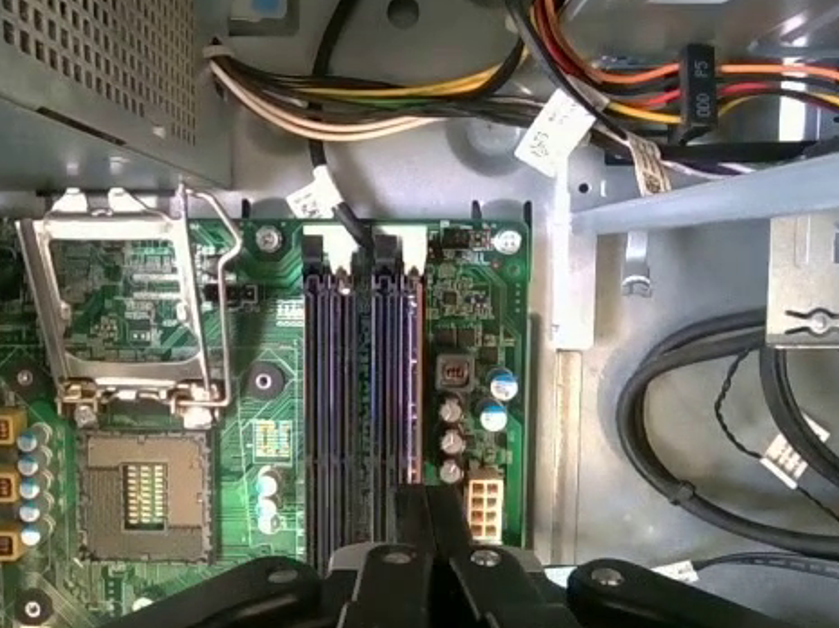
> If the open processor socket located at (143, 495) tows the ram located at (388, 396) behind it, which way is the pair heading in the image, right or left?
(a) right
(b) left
(b)
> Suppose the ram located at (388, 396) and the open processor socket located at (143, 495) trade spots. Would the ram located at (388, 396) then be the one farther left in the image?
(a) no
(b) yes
(b)
